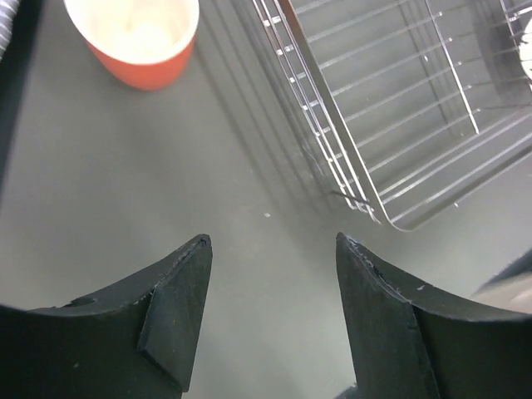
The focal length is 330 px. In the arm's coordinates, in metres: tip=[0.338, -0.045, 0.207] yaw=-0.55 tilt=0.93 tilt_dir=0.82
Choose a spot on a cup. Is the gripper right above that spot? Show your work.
Cup: at (141, 39)
Where the gripper would land: (226, 224)
Error right in the image ≈ -0.082 m
Error up in the image ≈ 0.175 m
Image right, in the arm's axes = (cos(yaw), sin(yaw)) = (cos(-0.55), sin(-0.55)) = (0.853, -0.523)
Image up, in the arm's axes = (-sin(yaw), cos(yaw)) = (0.523, 0.853)
Move = error right · image right + error up · image up = -0.082 · (0.853, -0.523) + 0.175 · (0.523, 0.853) = (0.022, 0.192) m
Target = tip + move = (0.338, -0.045) + (0.022, 0.192) = (0.360, 0.147) m
Distance to move = √(0.022² + 0.192²) = 0.193 m
Lined up (within 0.02 m)? 0.193 ≥ 0.02, so no
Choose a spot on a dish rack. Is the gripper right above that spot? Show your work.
Dish rack: at (411, 89)
Where the gripper would land: (226, 224)
Error right in the image ≈ 0.222 m
Error up in the image ≈ 0.160 m
Image right, in the arm's axes = (cos(yaw), sin(yaw)) = (cos(-0.55), sin(-0.55)) = (0.853, -0.523)
Image up, in the arm's axes = (-sin(yaw), cos(yaw)) = (0.523, 0.853)
Move = error right · image right + error up · image up = 0.222 · (0.853, -0.523) + 0.160 · (0.523, 0.853) = (0.273, 0.020) m
Target = tip + move = (0.338, -0.045) + (0.273, 0.020) = (0.611, -0.025) m
Distance to move = √(0.273² + 0.020²) = 0.274 m
Lined up (within 0.02 m)? 0.274 ≥ 0.02, so no
